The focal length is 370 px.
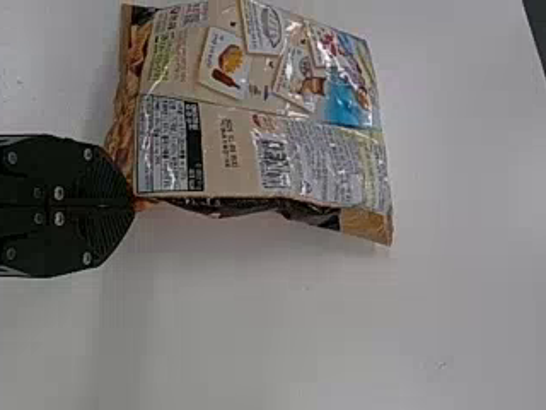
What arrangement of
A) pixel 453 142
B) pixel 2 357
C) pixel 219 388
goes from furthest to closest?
pixel 453 142, pixel 219 388, pixel 2 357

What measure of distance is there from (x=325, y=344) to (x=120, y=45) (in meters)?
0.236

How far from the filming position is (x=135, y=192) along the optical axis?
18.4 cm

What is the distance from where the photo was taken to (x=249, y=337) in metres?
0.226

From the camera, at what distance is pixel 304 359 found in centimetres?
23.5

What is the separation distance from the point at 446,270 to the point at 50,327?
278 millimetres

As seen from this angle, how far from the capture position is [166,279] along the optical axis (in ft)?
0.712

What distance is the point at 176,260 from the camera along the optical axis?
22.3cm

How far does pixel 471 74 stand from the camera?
39.6cm

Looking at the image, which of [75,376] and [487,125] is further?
[487,125]

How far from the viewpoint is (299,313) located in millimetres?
243

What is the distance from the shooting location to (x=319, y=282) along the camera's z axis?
25.6cm

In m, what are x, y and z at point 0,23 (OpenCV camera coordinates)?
(-0.175, -0.117, 0.225)

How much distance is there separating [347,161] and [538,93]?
0.318 meters

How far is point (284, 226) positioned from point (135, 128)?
116mm

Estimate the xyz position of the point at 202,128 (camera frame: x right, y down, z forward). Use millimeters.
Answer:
(-41, -44, 210)

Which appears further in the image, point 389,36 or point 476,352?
point 389,36

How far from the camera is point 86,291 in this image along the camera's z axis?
0.651 feet

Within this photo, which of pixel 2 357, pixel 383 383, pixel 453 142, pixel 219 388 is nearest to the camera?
pixel 2 357

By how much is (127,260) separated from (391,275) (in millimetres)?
186

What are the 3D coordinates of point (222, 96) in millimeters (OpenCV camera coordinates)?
(-31, -66, 223)

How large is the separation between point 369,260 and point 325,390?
94 mm

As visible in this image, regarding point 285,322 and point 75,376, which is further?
point 285,322
